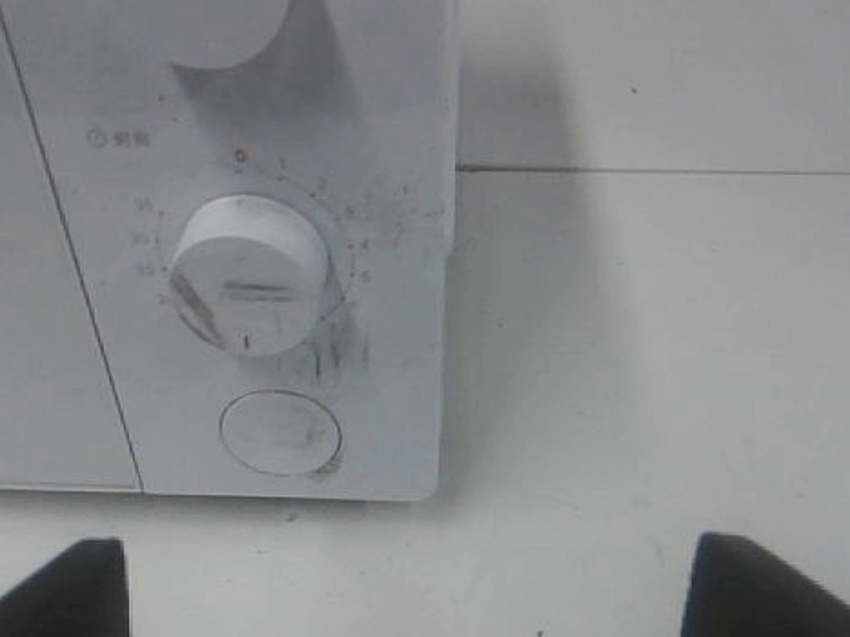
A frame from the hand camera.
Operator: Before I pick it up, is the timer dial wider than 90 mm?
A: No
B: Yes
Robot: A
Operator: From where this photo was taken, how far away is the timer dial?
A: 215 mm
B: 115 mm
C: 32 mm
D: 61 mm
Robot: A
